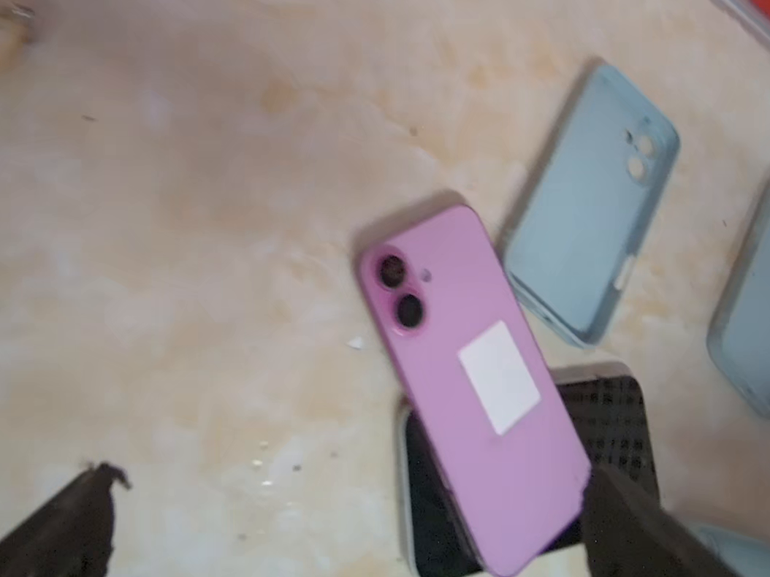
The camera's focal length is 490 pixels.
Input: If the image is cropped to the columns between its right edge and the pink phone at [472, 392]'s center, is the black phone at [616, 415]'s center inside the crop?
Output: Yes.
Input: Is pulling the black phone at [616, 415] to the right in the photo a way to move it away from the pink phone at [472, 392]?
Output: Yes.
